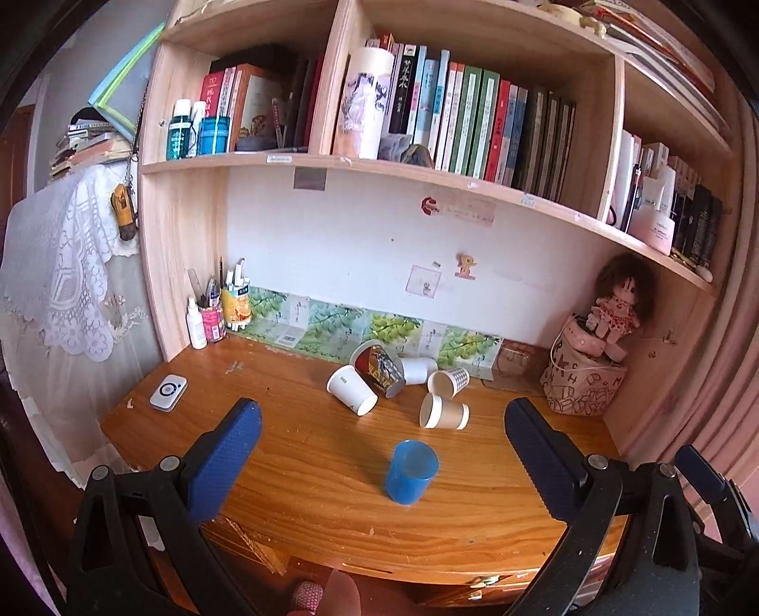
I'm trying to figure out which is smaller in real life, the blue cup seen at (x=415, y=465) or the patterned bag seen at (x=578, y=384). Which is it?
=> The blue cup.
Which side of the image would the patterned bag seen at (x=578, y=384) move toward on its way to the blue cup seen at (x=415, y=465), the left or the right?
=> Left.
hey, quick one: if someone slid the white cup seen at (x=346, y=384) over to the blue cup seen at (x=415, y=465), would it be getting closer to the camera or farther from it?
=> Closer.
